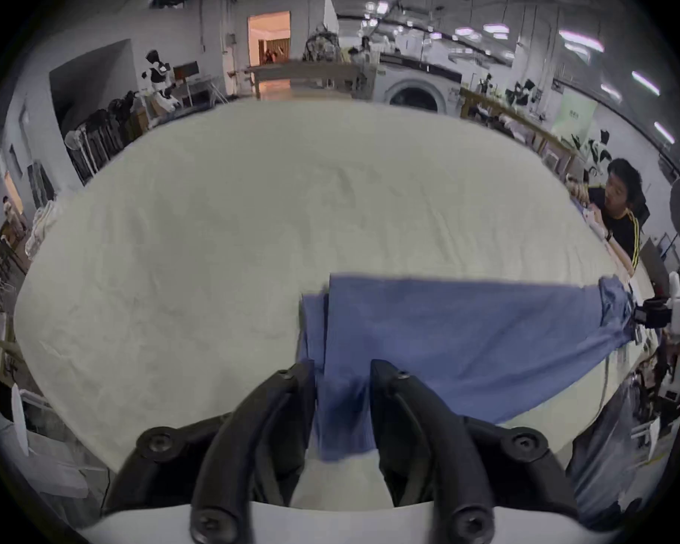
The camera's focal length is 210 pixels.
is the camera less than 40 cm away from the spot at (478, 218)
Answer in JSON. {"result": true}
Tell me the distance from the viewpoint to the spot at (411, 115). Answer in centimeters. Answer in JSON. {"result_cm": 64.6}
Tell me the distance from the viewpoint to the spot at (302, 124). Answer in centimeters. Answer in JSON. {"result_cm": 45.4}
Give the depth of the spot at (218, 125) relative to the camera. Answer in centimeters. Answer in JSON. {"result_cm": 46.3}
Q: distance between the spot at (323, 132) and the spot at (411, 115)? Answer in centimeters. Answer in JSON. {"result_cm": 47.9}
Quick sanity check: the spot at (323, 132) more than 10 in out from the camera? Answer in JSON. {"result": true}
